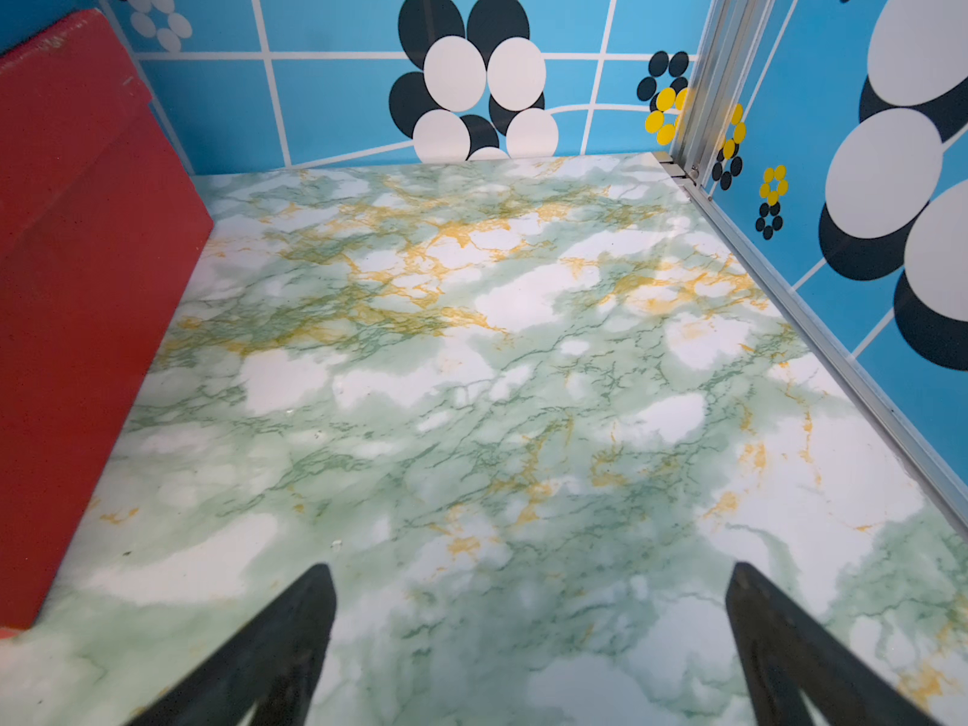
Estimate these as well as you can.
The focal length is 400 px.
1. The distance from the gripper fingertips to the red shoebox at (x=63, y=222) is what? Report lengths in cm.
22.9 centimeters
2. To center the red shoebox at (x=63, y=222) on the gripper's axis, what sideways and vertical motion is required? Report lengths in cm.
19.2 centimeters left, 5.8 centimeters up
